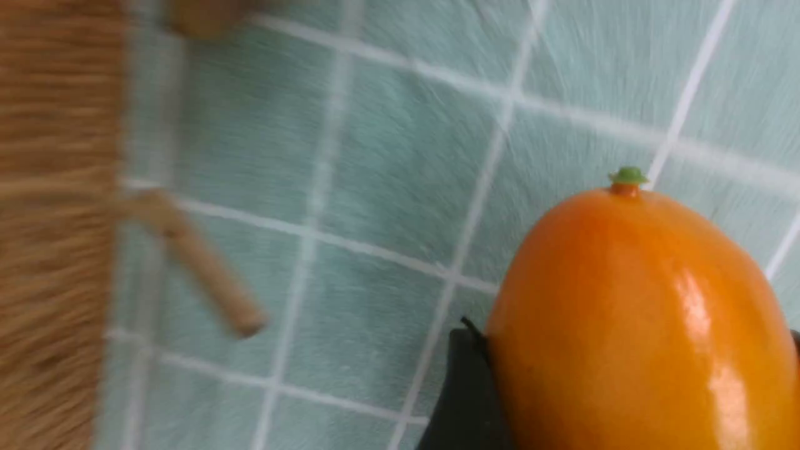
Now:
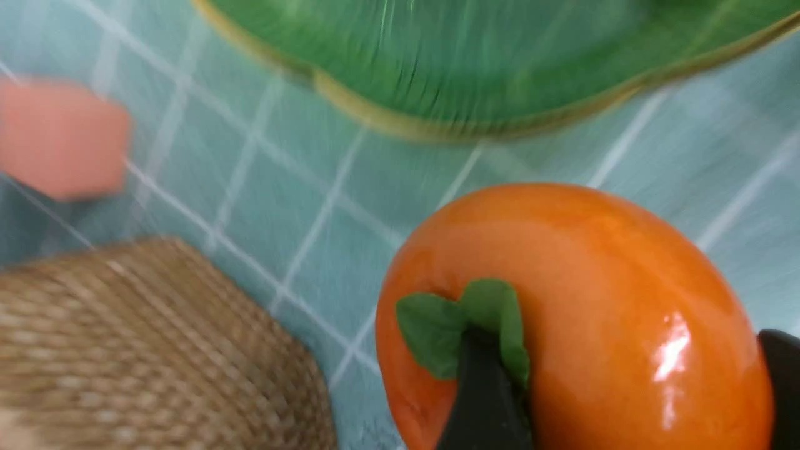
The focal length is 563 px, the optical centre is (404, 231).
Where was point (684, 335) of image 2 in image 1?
moved
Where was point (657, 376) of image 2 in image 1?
moved
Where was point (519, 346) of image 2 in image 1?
moved
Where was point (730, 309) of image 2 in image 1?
moved
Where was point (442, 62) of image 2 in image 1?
out of view
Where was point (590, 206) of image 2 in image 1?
moved
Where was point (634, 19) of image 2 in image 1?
out of view
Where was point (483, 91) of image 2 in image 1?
out of view
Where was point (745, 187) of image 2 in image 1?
out of view
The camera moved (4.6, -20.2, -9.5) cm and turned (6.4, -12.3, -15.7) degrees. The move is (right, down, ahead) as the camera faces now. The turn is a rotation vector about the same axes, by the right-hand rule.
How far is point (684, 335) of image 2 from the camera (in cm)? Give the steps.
Same point in image 1: it moved, so can't triangulate
Estimated depth ≈ 8.9 cm
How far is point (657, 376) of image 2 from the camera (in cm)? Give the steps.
Same point in image 1: it moved, so can't triangulate
Estimated depth ≈ 8.6 cm
